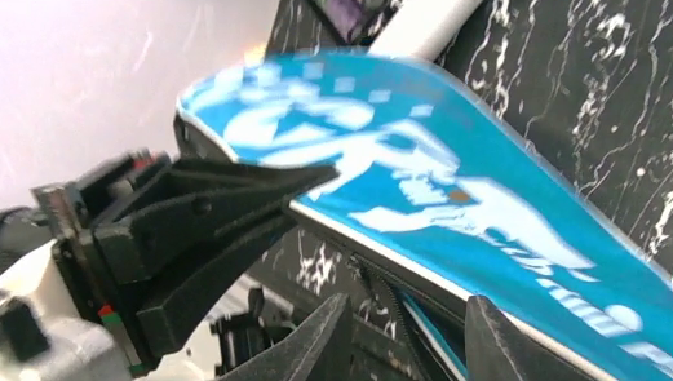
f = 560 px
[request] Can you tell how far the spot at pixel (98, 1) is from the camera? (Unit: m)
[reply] approximately 0.791 m
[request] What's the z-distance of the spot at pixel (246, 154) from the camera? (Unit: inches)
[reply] approximately 12.3 in
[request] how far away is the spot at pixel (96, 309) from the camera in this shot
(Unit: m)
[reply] approximately 0.214 m
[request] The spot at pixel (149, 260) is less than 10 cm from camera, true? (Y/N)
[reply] N
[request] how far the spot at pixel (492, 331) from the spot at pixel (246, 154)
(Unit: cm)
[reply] approximately 22.3 cm
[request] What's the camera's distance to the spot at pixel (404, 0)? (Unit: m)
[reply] approximately 0.661 m
